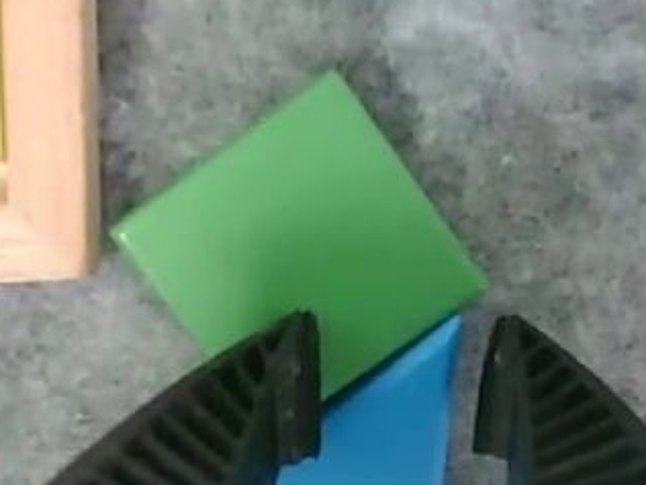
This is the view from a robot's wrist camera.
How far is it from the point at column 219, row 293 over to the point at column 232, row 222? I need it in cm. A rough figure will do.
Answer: 1 centimeter
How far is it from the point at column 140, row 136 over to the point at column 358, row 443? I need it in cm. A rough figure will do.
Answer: 5 centimeters
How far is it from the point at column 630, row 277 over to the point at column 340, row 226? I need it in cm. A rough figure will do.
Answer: 4 centimeters
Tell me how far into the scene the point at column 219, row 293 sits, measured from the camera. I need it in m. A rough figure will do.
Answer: 0.12 meters
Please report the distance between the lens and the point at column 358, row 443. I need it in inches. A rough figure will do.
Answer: 5 inches
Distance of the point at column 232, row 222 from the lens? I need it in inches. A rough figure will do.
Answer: 5 inches
